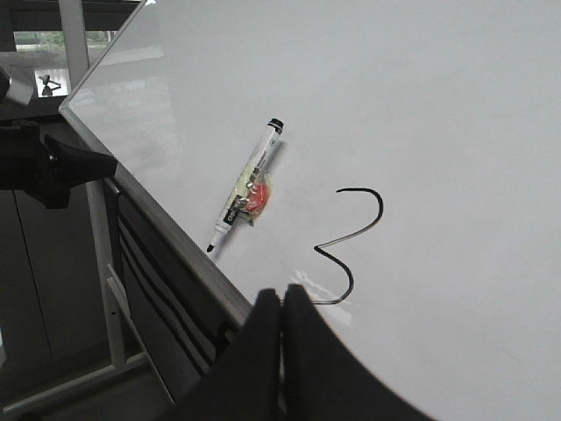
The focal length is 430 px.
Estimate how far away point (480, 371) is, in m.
0.25
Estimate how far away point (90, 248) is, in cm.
115.5
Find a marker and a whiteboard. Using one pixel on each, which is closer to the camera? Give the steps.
Marker: pixel (261, 153), depth ≈ 40.0 cm
Whiteboard: pixel (423, 103), depth ≈ 35.3 cm
Compare the depths: 35.3 < 40.0
Closer to the camera: whiteboard
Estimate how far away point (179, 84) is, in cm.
60.8
